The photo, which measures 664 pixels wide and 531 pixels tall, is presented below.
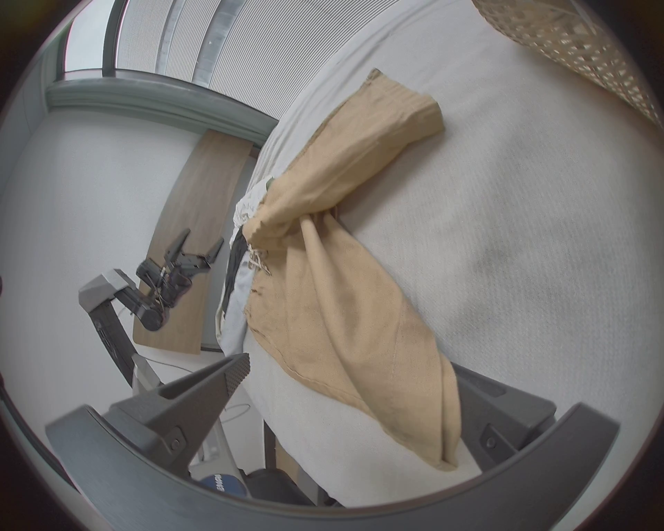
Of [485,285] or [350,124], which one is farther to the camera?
[350,124]

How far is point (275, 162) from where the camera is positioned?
1.973 feet

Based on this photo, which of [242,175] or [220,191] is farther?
[242,175]

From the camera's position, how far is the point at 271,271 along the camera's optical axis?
0.35 meters

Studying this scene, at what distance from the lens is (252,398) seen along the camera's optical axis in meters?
0.32

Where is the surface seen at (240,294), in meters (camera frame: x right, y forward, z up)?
(-0.262, 0.479, -0.081)

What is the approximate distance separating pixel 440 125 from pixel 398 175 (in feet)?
0.18

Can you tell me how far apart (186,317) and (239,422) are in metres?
0.69

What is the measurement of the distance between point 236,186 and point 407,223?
4.212 feet

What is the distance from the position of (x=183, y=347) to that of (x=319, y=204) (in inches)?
42.04

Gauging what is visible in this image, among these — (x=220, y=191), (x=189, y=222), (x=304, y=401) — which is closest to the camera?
(x=304, y=401)

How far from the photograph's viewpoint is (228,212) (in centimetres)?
104.5

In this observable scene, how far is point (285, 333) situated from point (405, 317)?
19.3 centimetres

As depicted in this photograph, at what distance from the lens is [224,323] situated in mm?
512

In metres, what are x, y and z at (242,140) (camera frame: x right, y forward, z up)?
(-0.698, 1.132, 0.986)

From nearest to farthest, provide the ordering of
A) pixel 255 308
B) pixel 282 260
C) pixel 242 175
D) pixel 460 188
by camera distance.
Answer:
pixel 460 188, pixel 282 260, pixel 255 308, pixel 242 175

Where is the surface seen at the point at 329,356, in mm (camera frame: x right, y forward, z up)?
(-2, 161, -85)

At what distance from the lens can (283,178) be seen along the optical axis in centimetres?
39.0

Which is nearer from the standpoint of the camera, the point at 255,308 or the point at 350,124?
the point at 350,124

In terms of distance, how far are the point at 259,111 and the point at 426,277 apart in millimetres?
1530

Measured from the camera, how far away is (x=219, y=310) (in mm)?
764

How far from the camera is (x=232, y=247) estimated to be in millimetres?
597

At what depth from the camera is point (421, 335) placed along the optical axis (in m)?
0.09
